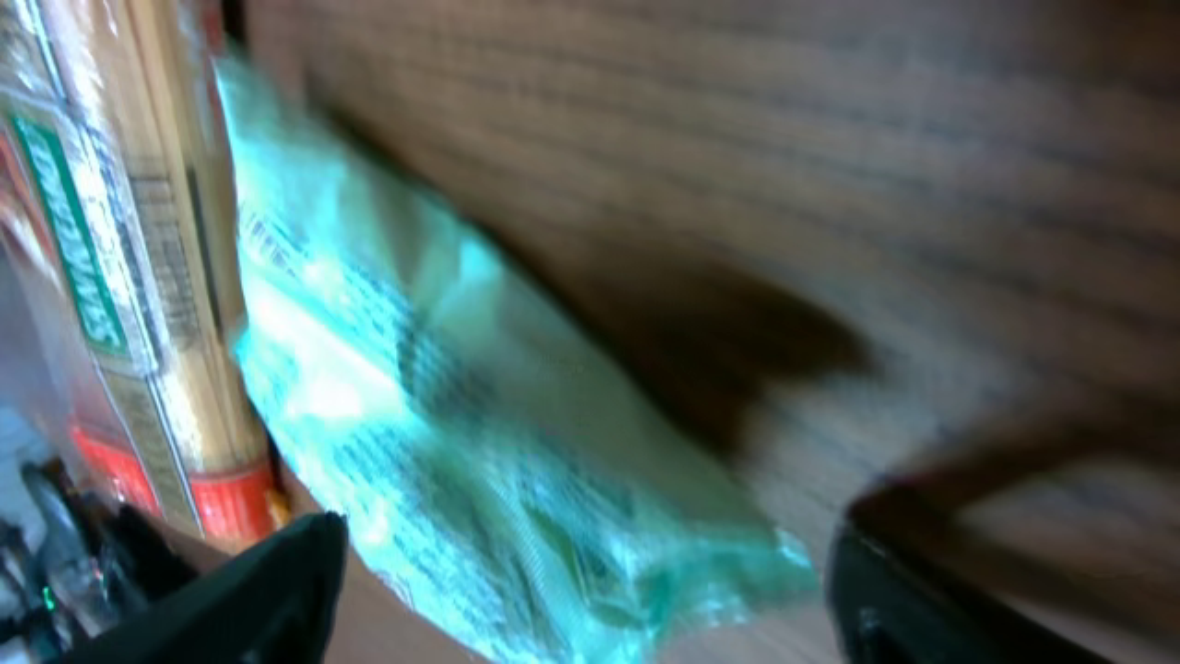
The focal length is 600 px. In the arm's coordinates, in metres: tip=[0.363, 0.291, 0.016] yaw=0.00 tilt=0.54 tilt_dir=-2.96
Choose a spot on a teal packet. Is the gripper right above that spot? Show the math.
Teal packet: at (555, 528)
Going straight down, the gripper lands at: (583, 549)
Offset right in the picture ≈ -0.003 m
Offset up in the picture ≈ 0.006 m
Picture right, in the arm's axes = (cos(yaw), sin(yaw)) = (cos(0.00), sin(0.00)) = (1.000, 0.000)
Picture up, in the arm's axes = (-sin(yaw), cos(yaw)) = (0.000, 1.000)
Move = offset right × picture right + offset up × picture up = -0.003 × (1.000, 0.000) + 0.006 × (0.000, 1.000) = (-0.003, 0.006) m
Goal = tip + move = (0.363, 0.291) + (-0.003, 0.006) = (0.360, 0.297) m
Length of the move = √((-0.003)² + 0.006²) = 0.007 m
Lined up (within 0.02 m)? 0.007 < 0.02, so yes
